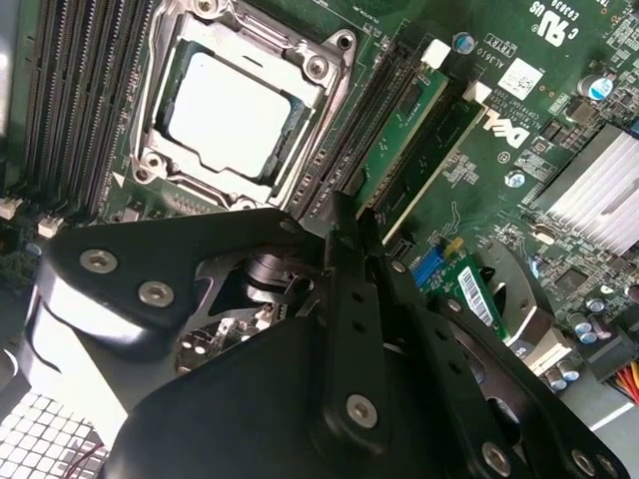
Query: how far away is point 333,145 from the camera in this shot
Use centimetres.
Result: approx. 17.1cm
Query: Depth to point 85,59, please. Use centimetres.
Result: approx. 16.0cm
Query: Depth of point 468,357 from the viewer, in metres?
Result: approx. 0.110m
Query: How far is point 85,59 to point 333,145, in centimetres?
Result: approx. 10.8cm
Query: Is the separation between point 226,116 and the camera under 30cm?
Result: yes
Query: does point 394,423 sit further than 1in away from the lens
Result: yes
